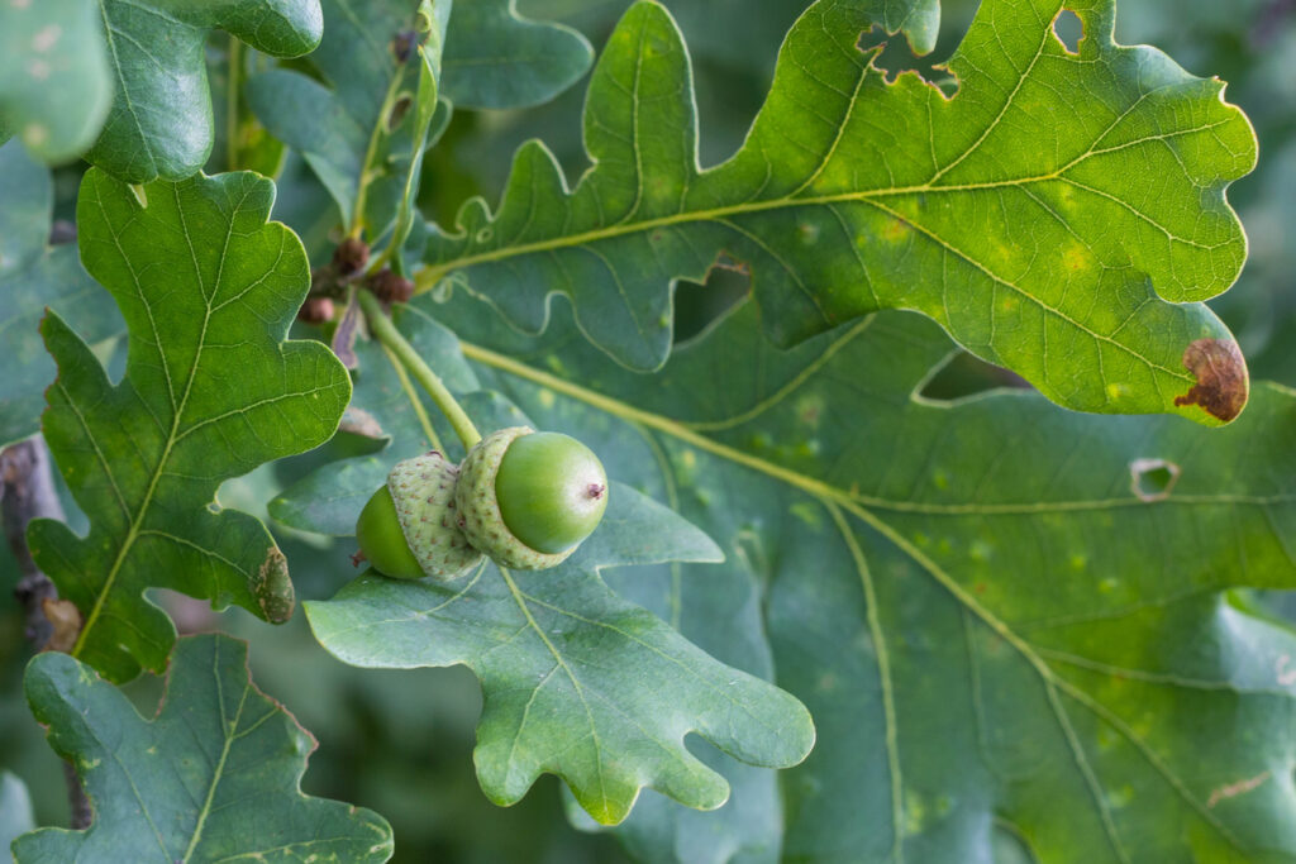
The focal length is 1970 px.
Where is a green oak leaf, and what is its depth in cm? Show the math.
Location: (542, 626)
Edge pixels: (352, 459), (724, 789)
Size in the image = √((724 − 352)² + (789 − 459)²) = 497 px
Real size ≈ 6.4 cm
Distance = focal length × real size ÷ size in the image = 1970 × 6.4 ÷ 497 = 25.4 cm
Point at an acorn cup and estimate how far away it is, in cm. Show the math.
Location: (417, 524)
Edge pixels: (417, 456), (418, 578)
Size in the image = √((418 − 417)² + (578 − 456)²) = 122 px
Real size ≈ 1.6 cm
Distance = focal length × real size ÷ size in the image = 1970 × 1.6 ÷ 122 = 25.8 cm
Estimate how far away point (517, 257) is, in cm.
30.5
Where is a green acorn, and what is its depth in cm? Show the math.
Location: (530, 496)
Edge pixels: (457, 507), (606, 485)
Size in the image = √((606 − 457)² + (507 − 485)²) = 151 px
Real size ≈ 1.9 cm
Distance = focal length × real size ÷ size in the image = 1970 × 1.9 ÷ 151 = 24.8 cm
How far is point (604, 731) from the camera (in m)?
0.244
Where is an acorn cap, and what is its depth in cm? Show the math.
Location: (487, 505)
Edge pixels: (476, 444), (515, 569)
Size in the image = √((515 − 476)² + (569 − 444)²) = 131 px
Real size ≈ 1.6 cm
Distance = focal length × real size ÷ size in the image = 1970 × 1.6 ÷ 131 = 24.1 cm
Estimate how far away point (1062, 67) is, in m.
0.258
